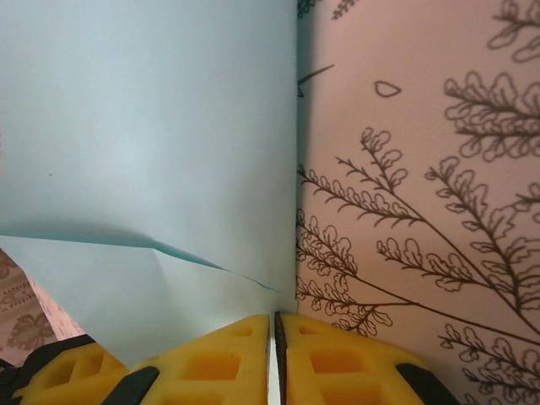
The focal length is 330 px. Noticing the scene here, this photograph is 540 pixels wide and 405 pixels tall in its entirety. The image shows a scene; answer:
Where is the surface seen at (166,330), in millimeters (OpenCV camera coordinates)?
(-35, 42, 107)

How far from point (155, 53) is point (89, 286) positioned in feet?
0.243

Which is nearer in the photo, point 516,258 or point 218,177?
point 516,258

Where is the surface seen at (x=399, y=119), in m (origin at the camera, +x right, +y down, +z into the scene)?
(0.020, -0.013, 0.053)

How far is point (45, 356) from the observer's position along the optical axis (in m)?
0.125

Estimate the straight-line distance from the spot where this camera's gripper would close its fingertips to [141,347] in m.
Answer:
0.053

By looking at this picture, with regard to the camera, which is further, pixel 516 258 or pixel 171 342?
pixel 171 342

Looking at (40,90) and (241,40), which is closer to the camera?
(241,40)

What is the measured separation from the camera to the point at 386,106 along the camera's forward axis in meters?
0.053

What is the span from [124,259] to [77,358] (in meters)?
0.057

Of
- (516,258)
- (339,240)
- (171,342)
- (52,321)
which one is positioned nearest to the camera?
(516,258)

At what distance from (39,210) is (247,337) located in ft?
0.240

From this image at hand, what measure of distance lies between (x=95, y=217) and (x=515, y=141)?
99 mm

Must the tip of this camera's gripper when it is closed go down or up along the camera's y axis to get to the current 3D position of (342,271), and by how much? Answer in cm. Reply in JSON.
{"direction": "up", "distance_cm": 2.1}

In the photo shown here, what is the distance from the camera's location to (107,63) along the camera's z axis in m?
0.075

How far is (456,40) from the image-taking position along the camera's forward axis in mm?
44

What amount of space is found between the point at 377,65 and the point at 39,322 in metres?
0.727

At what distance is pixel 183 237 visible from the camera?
3.48 inches

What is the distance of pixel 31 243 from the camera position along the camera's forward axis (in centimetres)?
9.9

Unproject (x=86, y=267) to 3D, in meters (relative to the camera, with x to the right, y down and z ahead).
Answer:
(-0.057, 0.020, 0.100)

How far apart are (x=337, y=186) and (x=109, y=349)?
104 millimetres

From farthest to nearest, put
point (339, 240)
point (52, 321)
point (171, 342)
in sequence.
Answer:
point (52, 321), point (171, 342), point (339, 240)

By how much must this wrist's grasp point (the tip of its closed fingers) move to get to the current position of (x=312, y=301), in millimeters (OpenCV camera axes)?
(9, -11, -11)

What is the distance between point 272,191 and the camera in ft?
0.239

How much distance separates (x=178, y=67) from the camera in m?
0.068

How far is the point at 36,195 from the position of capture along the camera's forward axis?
0.095m

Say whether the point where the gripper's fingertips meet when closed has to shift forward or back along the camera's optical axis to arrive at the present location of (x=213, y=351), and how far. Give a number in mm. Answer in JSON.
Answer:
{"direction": "back", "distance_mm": 24}
